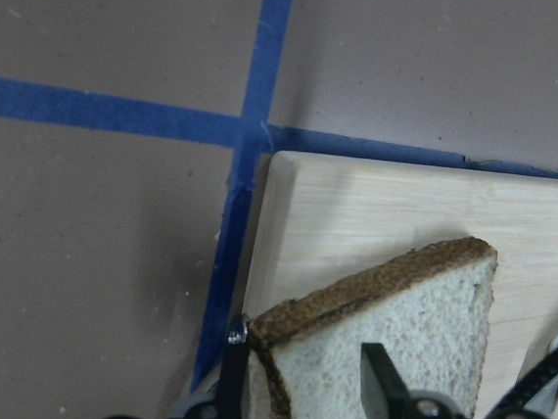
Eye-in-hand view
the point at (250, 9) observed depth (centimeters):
13.7
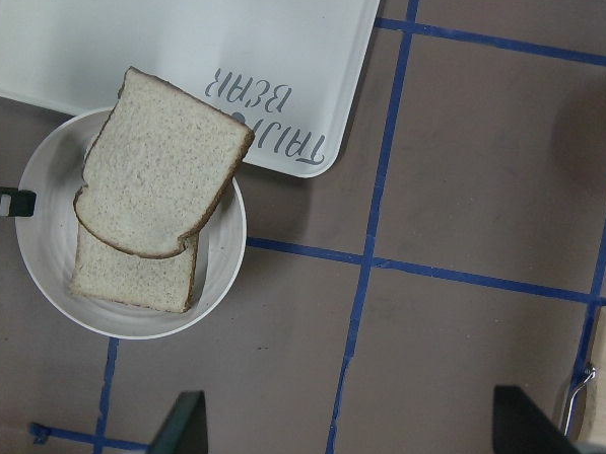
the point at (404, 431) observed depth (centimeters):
49.3
